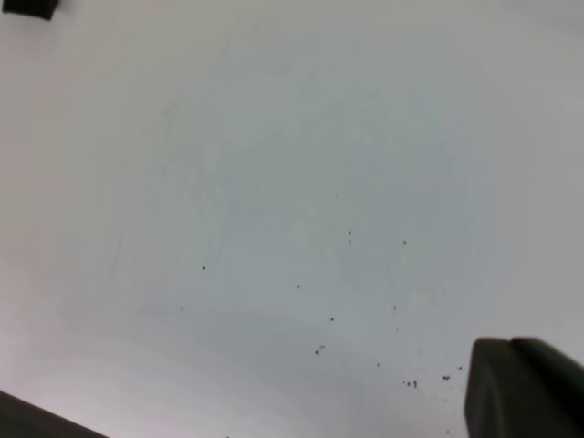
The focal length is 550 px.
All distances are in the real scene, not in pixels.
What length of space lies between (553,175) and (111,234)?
0.233 meters

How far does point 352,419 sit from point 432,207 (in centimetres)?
12.3

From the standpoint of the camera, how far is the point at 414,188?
0.291 m

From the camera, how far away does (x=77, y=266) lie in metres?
0.301

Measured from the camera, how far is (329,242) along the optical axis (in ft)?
0.971

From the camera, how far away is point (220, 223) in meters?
0.296

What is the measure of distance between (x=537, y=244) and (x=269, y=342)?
151mm

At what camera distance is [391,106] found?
0.287m

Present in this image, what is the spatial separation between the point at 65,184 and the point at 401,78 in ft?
0.604

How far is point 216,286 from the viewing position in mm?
300

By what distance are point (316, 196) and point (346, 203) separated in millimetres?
16

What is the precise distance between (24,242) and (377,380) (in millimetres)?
205

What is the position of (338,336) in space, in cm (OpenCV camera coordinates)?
(3.0, 5.5, 30.2)

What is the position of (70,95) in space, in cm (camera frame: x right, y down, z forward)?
(-11.0, -7.3, 29.0)

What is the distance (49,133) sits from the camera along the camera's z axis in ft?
0.960

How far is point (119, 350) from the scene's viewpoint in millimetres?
306

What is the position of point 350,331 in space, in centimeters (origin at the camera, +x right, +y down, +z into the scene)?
(3.7, 5.2, 30.1)

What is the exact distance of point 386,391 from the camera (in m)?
0.305
